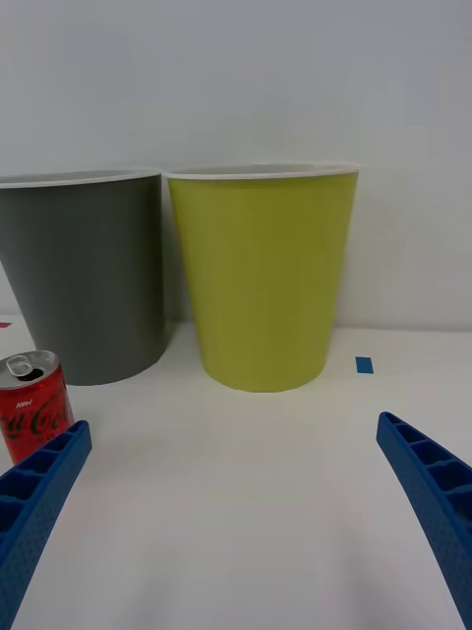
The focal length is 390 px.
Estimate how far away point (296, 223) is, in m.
0.341
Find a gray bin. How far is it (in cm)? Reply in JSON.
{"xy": [88, 272], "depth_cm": 39.3}
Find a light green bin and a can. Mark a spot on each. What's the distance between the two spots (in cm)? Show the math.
Light green bin: pixel (263, 268), depth ~ 36.1 cm
Can: pixel (33, 397), depth ~ 28.0 cm
Gap across the image ~ 20.2 cm
Depth gap = 36.1 - 28.0 = 8.1 cm
Distance = sqrt(gap across the image**2 + depth gap**2) = sqrt(20.2**2 + 8.1**2) = 21.8 cm
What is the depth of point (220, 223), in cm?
34.9
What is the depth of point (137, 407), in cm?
41.5
